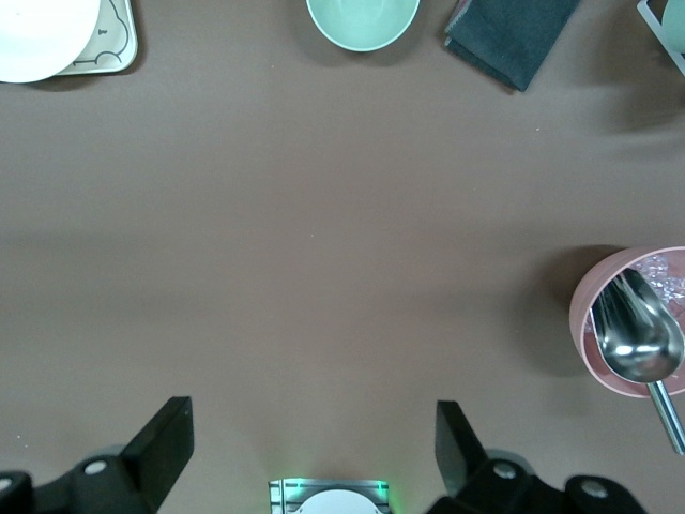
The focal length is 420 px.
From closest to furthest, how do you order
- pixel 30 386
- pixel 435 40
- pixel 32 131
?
pixel 435 40 < pixel 32 131 < pixel 30 386

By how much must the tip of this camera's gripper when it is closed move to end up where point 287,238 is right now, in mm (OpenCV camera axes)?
(-66, -87, 388)

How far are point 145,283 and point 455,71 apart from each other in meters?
0.490

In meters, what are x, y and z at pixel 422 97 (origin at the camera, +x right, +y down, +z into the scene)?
(0.093, -0.195, 0.500)

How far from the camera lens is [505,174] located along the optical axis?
20.68 inches

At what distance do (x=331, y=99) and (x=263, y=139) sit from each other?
0.318 feet

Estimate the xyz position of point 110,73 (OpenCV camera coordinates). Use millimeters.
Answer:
(-283, -224, 495)

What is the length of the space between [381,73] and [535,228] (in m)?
0.281

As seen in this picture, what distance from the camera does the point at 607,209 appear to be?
0.536m

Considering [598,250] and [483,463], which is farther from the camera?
[598,250]

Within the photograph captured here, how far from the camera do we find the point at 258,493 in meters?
0.675

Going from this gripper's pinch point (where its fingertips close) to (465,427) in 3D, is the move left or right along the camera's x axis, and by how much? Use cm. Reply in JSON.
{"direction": "right", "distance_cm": 4.8}

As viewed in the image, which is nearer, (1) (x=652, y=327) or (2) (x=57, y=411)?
(1) (x=652, y=327)

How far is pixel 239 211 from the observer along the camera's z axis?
54.3 cm

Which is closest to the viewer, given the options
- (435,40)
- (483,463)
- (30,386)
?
(483,463)

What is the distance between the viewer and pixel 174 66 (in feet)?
1.617

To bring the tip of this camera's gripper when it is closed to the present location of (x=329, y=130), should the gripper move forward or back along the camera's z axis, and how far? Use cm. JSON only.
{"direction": "forward", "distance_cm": 34.8}

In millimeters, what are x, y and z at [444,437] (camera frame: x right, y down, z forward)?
(32, 58, 134)

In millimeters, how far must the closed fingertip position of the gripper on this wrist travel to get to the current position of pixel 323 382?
468

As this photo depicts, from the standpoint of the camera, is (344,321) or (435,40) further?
(344,321)

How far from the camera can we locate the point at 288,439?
0.644 metres

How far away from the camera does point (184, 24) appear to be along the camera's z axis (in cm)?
47.9

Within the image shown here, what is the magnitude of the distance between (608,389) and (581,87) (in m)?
0.433

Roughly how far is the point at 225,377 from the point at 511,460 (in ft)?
1.858

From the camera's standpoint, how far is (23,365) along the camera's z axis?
610 mm

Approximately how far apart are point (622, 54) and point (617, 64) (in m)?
0.012

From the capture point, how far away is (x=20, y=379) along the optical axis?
617 millimetres
